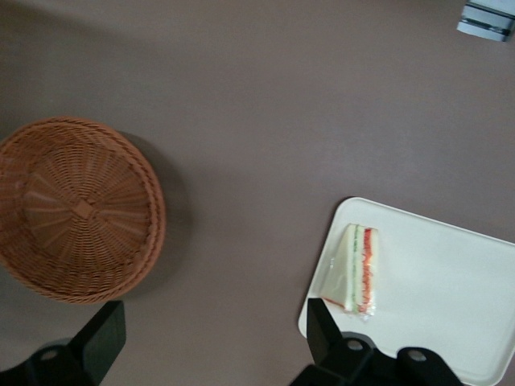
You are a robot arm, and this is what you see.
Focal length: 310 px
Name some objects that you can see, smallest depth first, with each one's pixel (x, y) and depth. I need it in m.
wrapped sandwich: [348, 283]; 0.458 m
brown wicker basket: [82, 218]; 0.517 m
white tray: [448, 290]; 0.534 m

